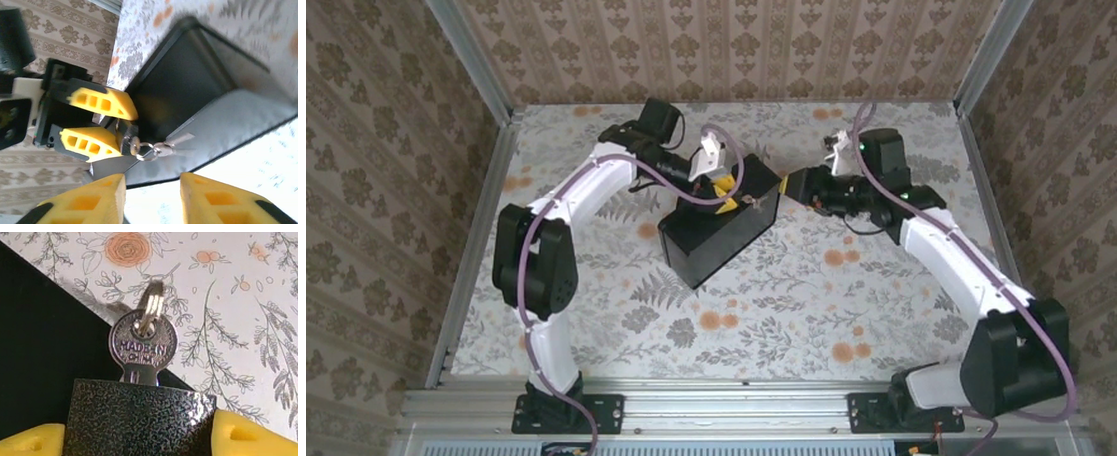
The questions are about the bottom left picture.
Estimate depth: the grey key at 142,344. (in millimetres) About 99 mm from the camera.
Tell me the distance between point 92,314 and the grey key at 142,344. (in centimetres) Best guess: 3 cm.
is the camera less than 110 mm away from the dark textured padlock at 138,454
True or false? true
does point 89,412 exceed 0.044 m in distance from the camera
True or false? true
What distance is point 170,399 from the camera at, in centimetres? Looks like 9 cm.
